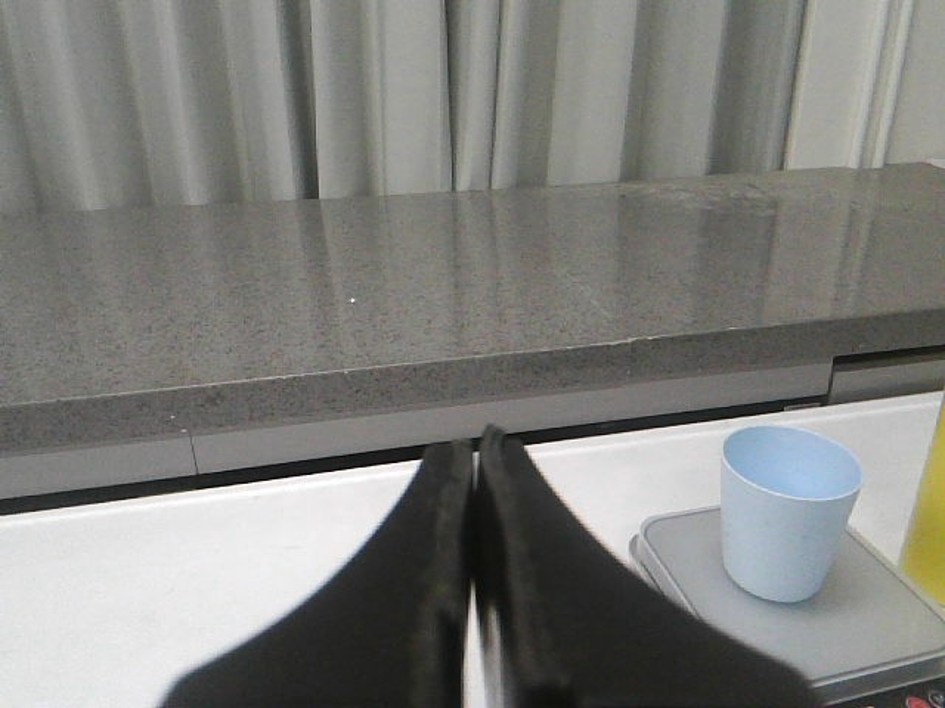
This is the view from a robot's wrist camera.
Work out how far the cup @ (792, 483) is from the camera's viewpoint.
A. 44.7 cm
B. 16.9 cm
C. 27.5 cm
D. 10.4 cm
A

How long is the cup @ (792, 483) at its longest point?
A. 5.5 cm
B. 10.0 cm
B

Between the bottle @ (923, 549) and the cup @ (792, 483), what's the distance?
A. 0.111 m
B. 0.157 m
A

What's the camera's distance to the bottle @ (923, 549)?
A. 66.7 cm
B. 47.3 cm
B

